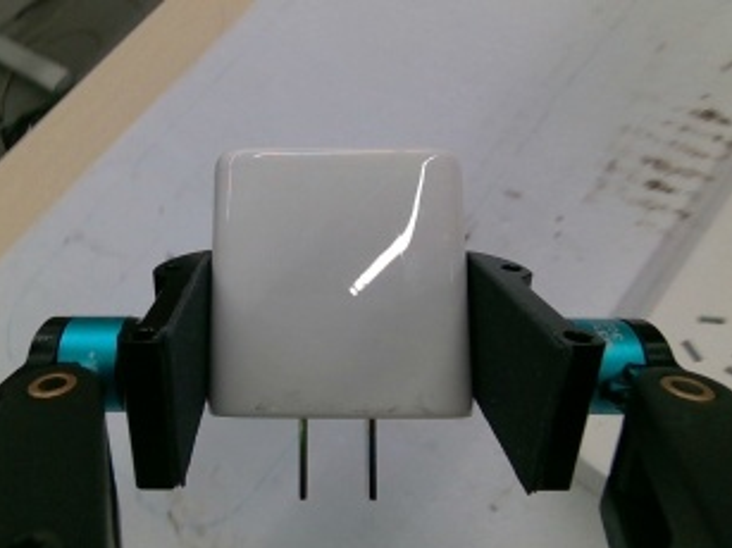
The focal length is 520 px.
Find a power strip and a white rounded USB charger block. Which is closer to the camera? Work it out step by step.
Power strip: at (723, 308), depth ≈ 17.5 cm
White rounded USB charger block: at (337, 337), depth ≈ 8.8 cm
Depths: 8.8 < 17.5
Closer: white rounded USB charger block
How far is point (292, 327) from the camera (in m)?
0.088
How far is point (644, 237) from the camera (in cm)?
21.9
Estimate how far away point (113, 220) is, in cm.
29.2
